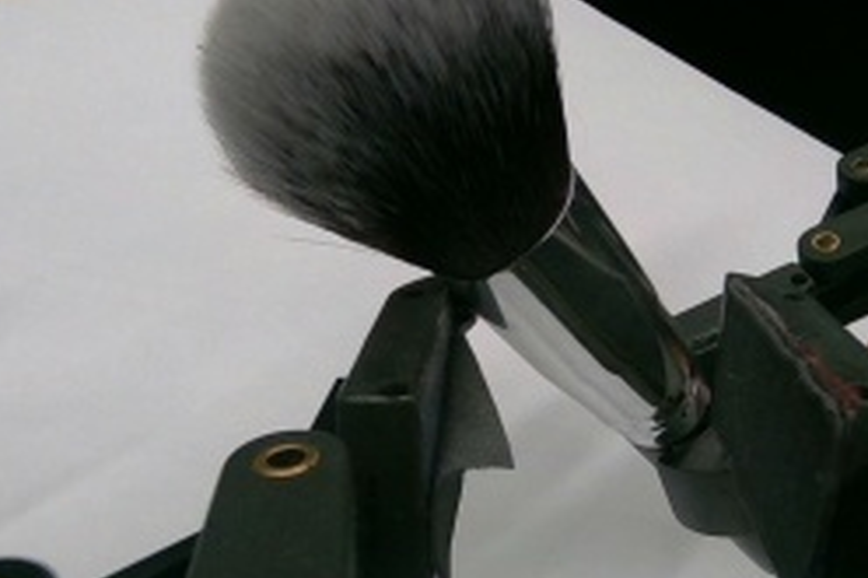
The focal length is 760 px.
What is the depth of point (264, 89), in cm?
6.8
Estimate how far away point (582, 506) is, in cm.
23.4
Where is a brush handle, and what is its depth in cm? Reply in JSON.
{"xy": [572, 306], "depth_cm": 9.7}
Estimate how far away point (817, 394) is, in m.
0.076
